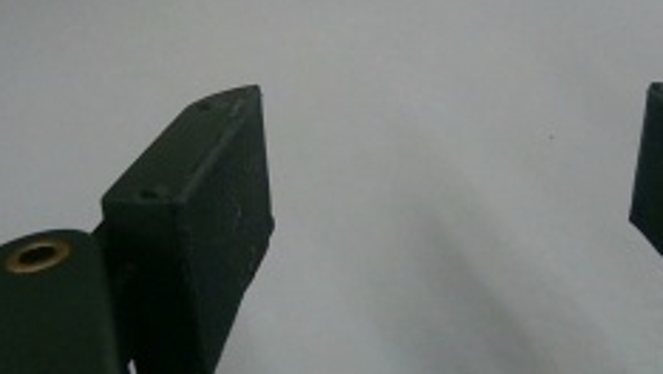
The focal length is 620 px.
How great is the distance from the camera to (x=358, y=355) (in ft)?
0.48

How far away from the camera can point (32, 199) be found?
0.18 metres

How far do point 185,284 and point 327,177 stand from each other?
98 mm

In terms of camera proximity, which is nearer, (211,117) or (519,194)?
(211,117)

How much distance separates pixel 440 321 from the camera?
148mm

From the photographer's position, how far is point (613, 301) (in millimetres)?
144

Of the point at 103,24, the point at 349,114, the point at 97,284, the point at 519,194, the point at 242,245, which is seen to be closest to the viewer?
the point at 97,284

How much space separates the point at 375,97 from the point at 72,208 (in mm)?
90

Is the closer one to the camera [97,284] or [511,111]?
[97,284]

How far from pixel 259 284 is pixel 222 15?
9.8 cm

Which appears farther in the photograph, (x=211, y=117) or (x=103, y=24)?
(x=103, y=24)

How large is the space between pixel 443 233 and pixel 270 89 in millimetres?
71

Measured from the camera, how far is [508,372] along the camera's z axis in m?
0.14

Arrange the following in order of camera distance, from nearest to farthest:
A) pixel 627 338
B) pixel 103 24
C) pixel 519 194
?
pixel 627 338
pixel 519 194
pixel 103 24

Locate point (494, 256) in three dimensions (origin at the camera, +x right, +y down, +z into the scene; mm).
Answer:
(42, 18, 154)

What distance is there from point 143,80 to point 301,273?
86 mm

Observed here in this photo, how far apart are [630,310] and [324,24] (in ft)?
0.41

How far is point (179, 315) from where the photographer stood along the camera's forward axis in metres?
0.08

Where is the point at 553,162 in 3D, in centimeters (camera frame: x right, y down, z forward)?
(6.2, -0.7, 16.5)

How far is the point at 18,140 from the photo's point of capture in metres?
0.19

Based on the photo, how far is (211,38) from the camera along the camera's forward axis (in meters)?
0.20

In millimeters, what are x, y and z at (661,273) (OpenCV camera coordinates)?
(82, 22, 146)

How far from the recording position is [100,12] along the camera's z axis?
8.57 inches
